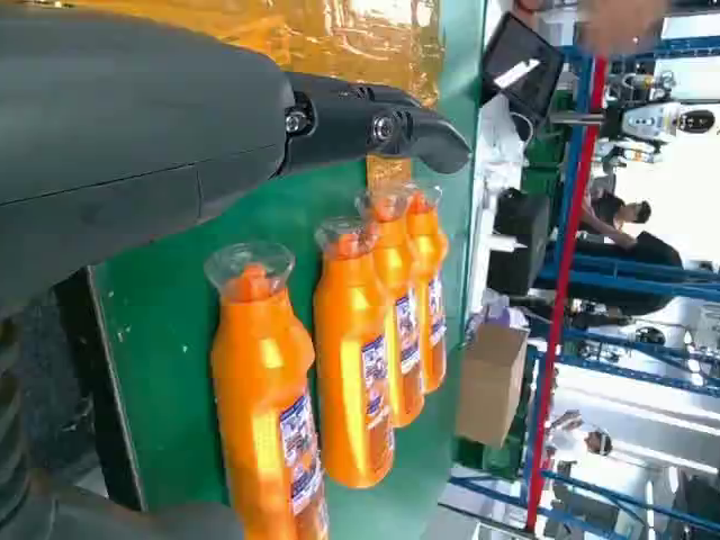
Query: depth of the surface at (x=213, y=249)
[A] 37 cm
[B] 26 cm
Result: A
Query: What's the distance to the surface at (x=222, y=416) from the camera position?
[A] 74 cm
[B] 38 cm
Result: B
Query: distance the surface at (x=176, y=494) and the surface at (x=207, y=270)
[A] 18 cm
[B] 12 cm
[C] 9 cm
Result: A
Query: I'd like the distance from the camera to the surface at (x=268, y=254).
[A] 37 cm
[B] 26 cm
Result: A
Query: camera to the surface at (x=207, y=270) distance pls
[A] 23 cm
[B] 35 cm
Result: B
